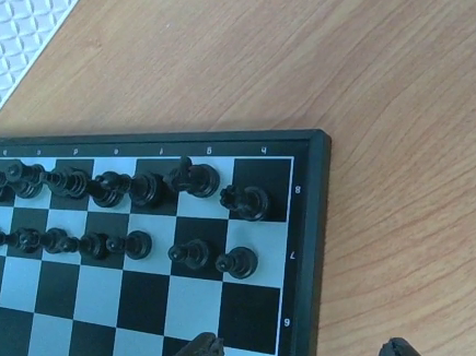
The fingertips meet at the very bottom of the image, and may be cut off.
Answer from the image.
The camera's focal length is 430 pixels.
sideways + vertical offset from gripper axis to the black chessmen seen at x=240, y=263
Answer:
left 3.1 cm, down 4.5 cm
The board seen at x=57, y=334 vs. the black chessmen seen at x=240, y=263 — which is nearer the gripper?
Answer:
black chessmen
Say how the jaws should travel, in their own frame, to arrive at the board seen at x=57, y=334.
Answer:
left 14.4 cm, down 10.7 cm, forward 11.3 cm
